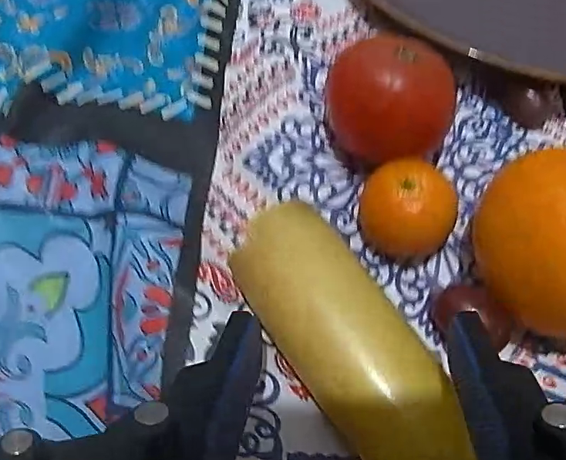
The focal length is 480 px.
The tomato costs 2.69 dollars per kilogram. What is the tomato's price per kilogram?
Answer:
The tomato costs 2.69 dollars per kilogram.
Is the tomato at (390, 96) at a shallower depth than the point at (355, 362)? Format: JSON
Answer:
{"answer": false}
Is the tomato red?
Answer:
Yes, the tomato is red.
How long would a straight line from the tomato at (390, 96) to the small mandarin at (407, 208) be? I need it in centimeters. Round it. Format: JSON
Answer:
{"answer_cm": 4}
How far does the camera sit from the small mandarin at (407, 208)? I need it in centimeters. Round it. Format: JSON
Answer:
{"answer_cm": 15}
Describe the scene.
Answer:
A dark gripper reaches around a long, smooth yellow object on a patterned cloth. Nearby are a red tomato, a small mandarin, a larger orange fruit and some dark reddish round items. Blue patterned fabric with dark borders lies on the left.
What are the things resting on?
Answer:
A colorful patterned cloth
